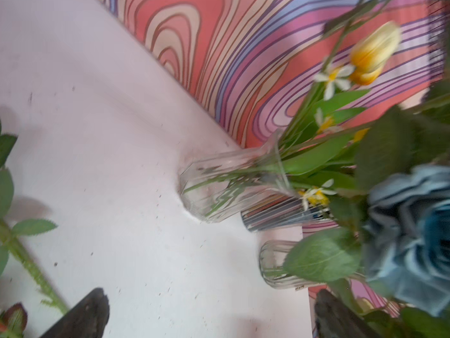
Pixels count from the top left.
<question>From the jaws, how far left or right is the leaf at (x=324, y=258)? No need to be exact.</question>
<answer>That's 8 cm to the right.</answer>
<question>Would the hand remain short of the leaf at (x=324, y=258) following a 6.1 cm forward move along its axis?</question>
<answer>Nope.</answer>
